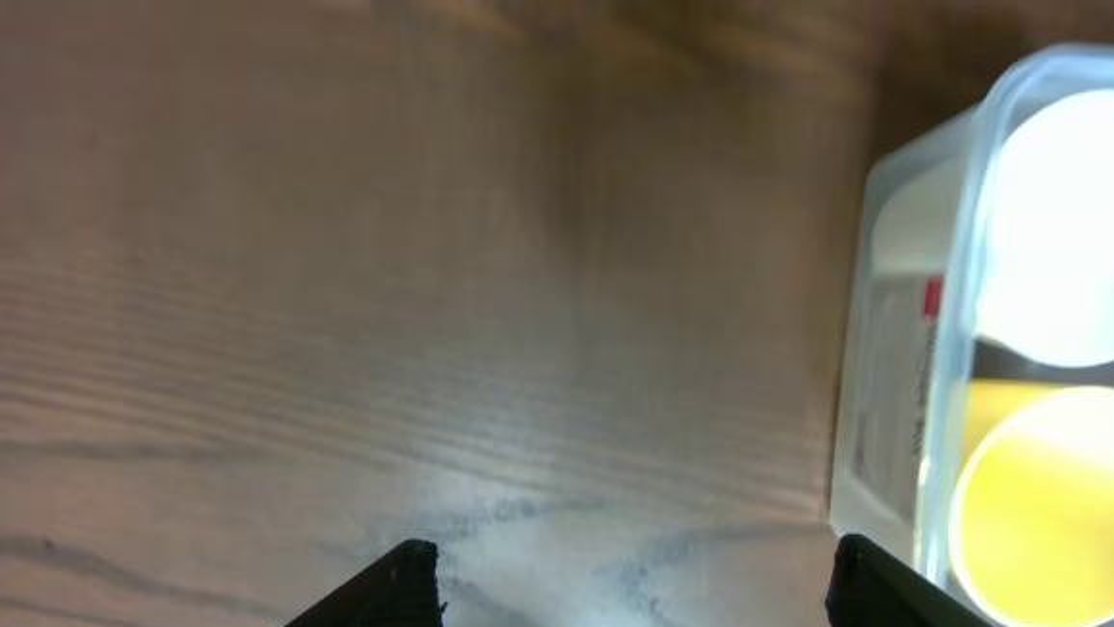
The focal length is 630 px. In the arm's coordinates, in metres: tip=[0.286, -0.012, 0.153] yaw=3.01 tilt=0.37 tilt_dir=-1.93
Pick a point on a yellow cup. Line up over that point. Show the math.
Yellow cup: pixel (1072, 492)
Going straight down, the gripper lands at: (583, 388)
Offset right in the image ≈ 0.170 m
Offset up in the image ≈ -0.028 m
Image right, in the arm's axes = (cos(yaw), sin(yaw)) = (cos(3.01), sin(3.01)) = (-0.991, 0.131)
Image up, in the arm's axes = (-sin(yaw), cos(yaw)) = (-0.131, -0.991)
Move = offset right × image right + offset up × image up = 0.170 × (-0.991, 0.131) + (-0.028) × (-0.131, -0.991) = (-0.165, 0.050) m
Target = tip + move = (0.286, -0.012) + (-0.165, 0.050) = (0.121, 0.038) m
Distance to move = √((-0.165)² + 0.050²) = 0.172 m
Lined up already (within 0.02 m)? 0.172 ≥ 0.02, so no
